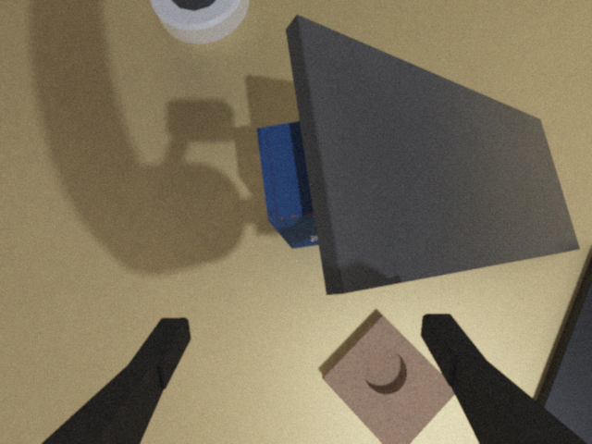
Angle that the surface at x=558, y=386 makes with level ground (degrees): 1°
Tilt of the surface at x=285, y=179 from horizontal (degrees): 0°
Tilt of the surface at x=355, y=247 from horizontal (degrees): 37°
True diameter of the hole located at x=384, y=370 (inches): 1.2 in
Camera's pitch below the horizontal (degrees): 79°
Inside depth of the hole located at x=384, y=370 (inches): 0.3 in
